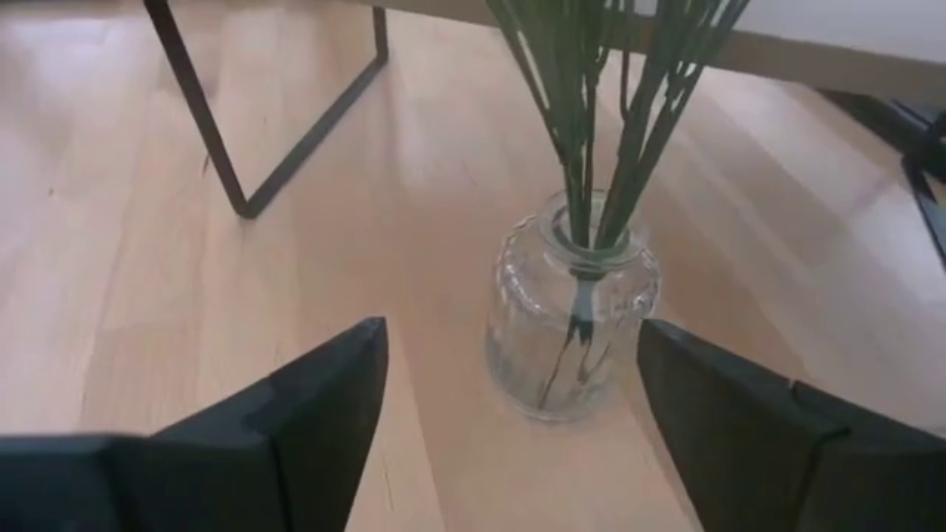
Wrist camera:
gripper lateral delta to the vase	2.0 centimetres to the right
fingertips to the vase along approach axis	4.8 centimetres
